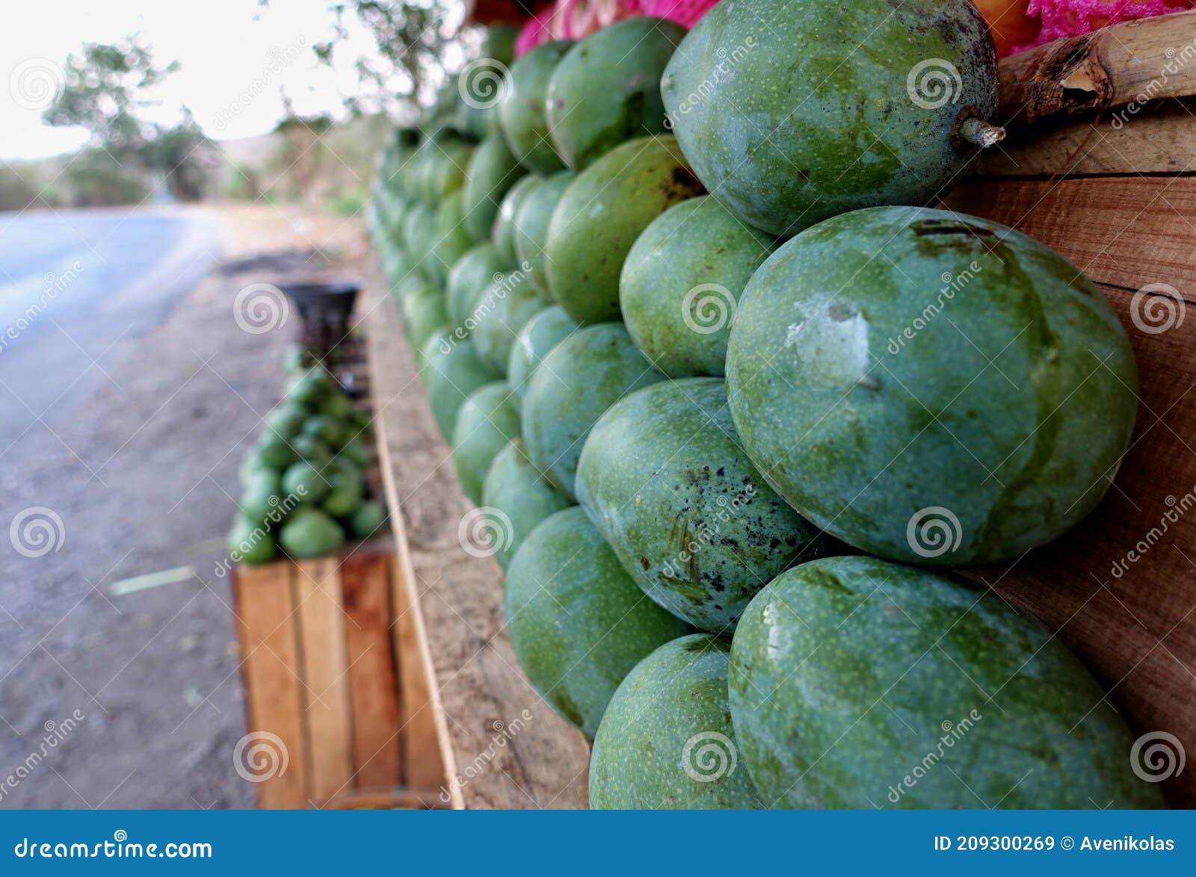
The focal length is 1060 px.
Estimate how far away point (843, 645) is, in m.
0.254
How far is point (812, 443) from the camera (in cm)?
26.1
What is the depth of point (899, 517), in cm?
25.7
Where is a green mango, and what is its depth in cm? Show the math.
Pixel: (919, 697)
Edge pixels: (732, 654), (1156, 786)
Size in the image = √((1156 − 732)² + (786 − 654)²) = 444 px
Real size ≈ 10.5 cm
Distance from the camera = focal length × real size / size in the image = 1060 × 10.5 / 444 = 25.1 cm
